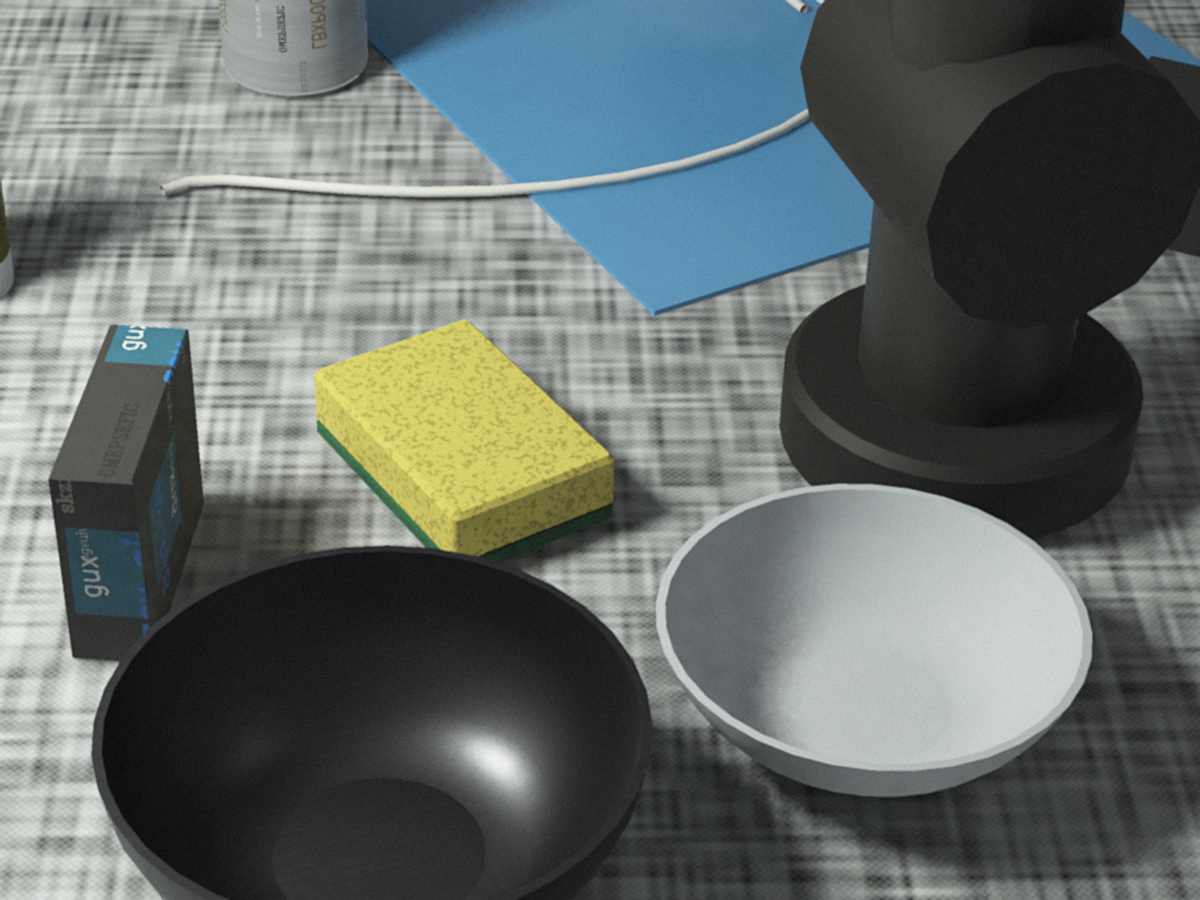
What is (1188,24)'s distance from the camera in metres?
1.266

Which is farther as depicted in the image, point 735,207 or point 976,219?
point 735,207

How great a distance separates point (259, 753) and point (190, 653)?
0.040 metres

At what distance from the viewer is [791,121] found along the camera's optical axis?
3.843 ft

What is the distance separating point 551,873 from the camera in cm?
73.4

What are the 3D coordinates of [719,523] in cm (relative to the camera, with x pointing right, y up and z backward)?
(4.0, -2.5, -88.7)

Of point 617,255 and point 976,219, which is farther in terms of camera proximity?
point 617,255

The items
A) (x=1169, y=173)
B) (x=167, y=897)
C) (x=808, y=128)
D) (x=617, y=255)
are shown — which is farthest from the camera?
(x=808, y=128)

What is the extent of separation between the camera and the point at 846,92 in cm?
90.8

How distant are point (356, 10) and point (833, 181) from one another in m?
0.229

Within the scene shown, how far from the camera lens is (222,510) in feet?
3.129

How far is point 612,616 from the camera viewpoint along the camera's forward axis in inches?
35.90

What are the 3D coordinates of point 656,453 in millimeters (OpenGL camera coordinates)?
(21, -1, -987)

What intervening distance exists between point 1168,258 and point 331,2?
0.381m

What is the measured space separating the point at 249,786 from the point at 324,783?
24 millimetres

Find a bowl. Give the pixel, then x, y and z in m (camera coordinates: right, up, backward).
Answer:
(872,637), at (0.093, -0.064, -0.899)

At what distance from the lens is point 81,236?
3.598 ft

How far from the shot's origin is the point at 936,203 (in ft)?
2.802
